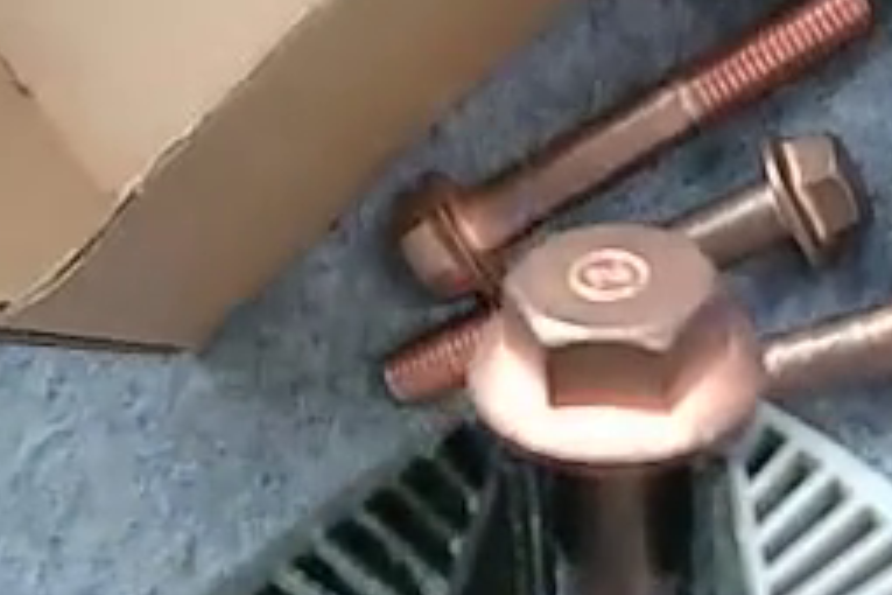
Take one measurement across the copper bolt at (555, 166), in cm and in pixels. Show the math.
Actual size: about 6.5 cm
Endpoints: (411, 264), (791, 7)
Apparent size = sqrt((791 - 411)^2 + (264 - 7)^2) = 459 px
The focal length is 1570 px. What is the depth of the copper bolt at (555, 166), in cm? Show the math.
Depth = focal length * actual size / apparent size = 1570 * 6.5 / 459 = 22.2 cm
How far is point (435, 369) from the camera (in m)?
0.230
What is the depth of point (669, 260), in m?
0.123
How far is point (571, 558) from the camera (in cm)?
12.4
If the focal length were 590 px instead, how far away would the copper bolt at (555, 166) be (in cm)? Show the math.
Depth = focal length * actual size / apparent size = 590 * 6.5 / 459 = 8.4 cm
